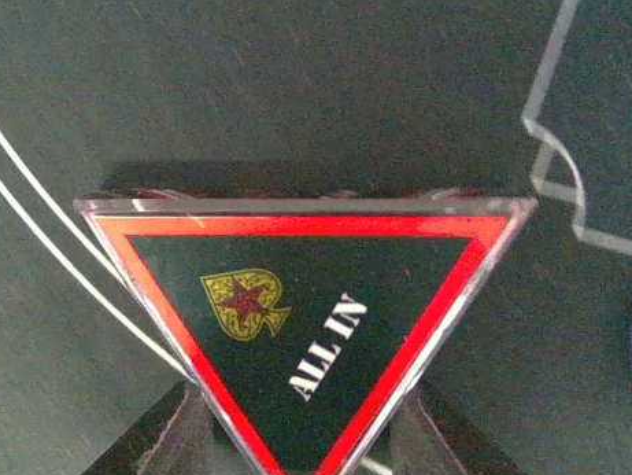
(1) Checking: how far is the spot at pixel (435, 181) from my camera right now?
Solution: 88 millimetres
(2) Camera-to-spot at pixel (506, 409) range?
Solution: 98 millimetres
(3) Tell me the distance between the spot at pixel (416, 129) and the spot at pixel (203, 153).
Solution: 34 millimetres
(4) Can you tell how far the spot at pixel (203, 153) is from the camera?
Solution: 86 millimetres
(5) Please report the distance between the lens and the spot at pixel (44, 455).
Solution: 100 millimetres
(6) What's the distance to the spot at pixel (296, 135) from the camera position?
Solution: 85 millimetres
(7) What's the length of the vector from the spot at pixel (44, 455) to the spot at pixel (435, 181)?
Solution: 88 millimetres
